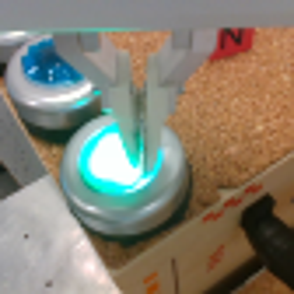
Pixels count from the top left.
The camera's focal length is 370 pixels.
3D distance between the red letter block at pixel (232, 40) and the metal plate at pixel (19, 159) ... 1397 mm.
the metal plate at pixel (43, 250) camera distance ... 681 mm.
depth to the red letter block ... 261 mm.
